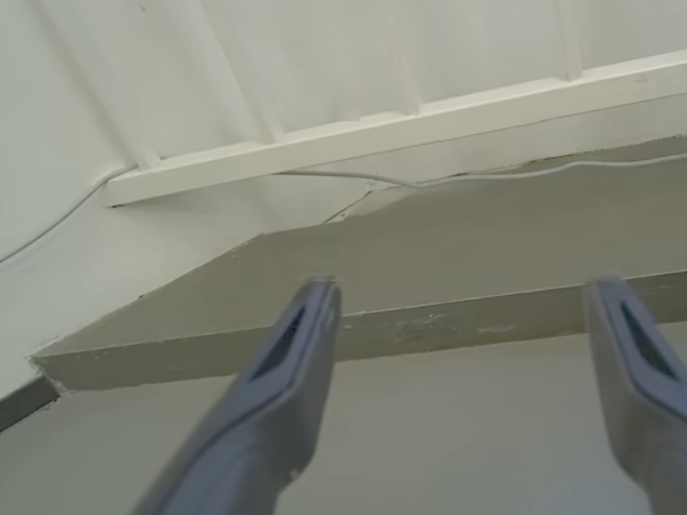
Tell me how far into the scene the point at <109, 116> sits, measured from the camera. Approximately 87.4 cm
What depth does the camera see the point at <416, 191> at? Approximately 97.2 cm
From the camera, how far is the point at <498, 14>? Approximately 83.8 cm
